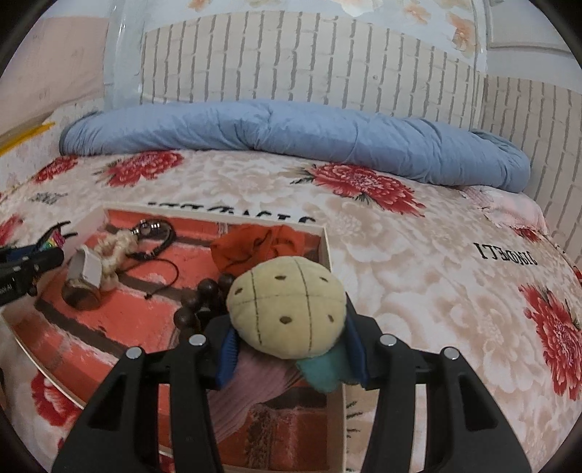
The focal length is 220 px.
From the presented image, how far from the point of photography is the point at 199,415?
0.042 meters

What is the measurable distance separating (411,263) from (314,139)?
0.436 meters

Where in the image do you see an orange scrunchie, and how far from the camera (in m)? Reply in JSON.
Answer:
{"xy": [254, 247], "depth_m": 0.185}

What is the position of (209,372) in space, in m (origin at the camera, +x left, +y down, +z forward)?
(0.028, 0.045, 0.062)

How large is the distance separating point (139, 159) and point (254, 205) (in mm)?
447

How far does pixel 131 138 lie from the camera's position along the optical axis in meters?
0.548

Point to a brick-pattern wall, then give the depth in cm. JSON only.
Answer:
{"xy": [291, 66], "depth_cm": 77.4}

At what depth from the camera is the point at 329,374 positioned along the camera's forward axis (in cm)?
7.8

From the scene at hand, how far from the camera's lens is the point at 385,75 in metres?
0.755

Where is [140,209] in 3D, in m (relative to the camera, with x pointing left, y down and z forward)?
(0.205, -0.040, 0.252)

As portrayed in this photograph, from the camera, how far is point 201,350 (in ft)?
0.227

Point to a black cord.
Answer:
[176,268]

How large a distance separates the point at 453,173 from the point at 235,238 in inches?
26.49

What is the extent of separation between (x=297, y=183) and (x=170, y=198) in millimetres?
240

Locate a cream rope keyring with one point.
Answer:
(115, 247)

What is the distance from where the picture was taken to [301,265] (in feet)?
0.335

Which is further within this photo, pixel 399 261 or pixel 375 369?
pixel 399 261

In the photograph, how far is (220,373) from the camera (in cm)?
6.4

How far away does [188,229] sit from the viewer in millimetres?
262

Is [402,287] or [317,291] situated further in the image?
[402,287]

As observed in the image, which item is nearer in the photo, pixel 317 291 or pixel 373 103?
pixel 317 291
